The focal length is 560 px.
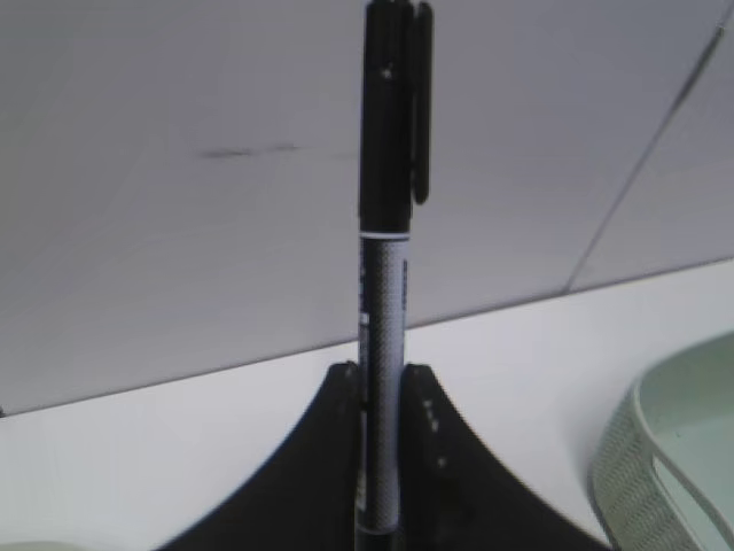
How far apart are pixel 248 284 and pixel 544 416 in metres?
0.21

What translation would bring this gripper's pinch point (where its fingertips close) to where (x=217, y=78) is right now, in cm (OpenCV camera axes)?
(-6.3, -10.5, 10.7)

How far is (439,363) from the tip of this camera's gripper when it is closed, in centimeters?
27.9

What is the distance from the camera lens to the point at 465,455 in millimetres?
82

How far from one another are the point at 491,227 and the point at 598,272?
0.15 m

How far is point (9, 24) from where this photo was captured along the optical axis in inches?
7.36

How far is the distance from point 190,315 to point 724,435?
35.2 centimetres

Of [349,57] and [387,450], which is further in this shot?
[349,57]

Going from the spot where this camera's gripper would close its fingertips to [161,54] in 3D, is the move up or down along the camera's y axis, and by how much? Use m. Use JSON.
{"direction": "up", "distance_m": 0.110}

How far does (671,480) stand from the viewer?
0.35m

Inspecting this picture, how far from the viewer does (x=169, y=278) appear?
11.68 inches

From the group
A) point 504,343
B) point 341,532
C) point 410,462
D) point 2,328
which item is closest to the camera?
point 341,532

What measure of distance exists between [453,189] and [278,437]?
0.18m

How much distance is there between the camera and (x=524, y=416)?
37.2cm

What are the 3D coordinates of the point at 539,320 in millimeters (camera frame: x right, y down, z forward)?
(132, 51, 433)

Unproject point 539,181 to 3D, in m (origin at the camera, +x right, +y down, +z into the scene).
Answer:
(0.107, -0.045, 0.353)

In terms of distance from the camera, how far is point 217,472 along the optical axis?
318 millimetres

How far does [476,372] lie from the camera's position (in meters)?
0.39

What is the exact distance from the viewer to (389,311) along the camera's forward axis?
0.10m

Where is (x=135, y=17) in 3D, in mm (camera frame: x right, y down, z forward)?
(-81, -83, 200)

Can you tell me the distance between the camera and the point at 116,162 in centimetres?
23.7

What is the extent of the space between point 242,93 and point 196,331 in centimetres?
15.8

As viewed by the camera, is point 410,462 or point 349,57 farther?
point 349,57

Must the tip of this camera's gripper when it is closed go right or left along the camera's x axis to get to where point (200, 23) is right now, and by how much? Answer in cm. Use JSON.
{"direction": "left", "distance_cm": 6.4}

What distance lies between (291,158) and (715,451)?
330 millimetres

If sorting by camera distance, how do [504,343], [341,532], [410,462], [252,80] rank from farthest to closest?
[504,343], [252,80], [410,462], [341,532]
